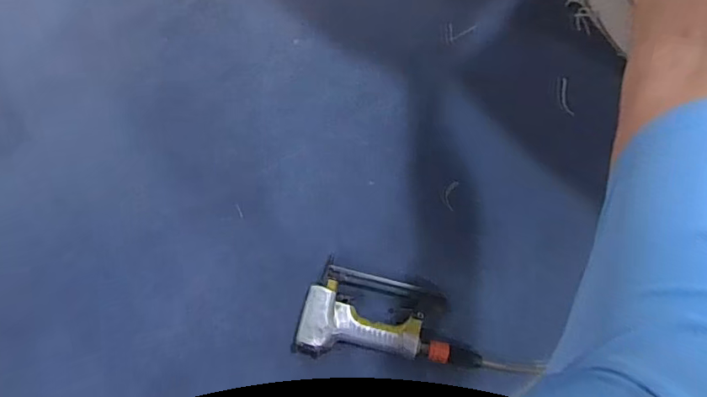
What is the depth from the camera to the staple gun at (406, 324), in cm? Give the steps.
Edge pixels: (304, 300), (482, 360)
Real span across the line of sight ≈ 26.7 cm
Span in pixels = √((482 − 304)² + (360 − 300)²) = 188 px
Focal length ≈ 500 px
Distance from the camera = focal length × real span ÷ span in pixels = 500 × 26.7 ÷ 188 = 71.0 cm
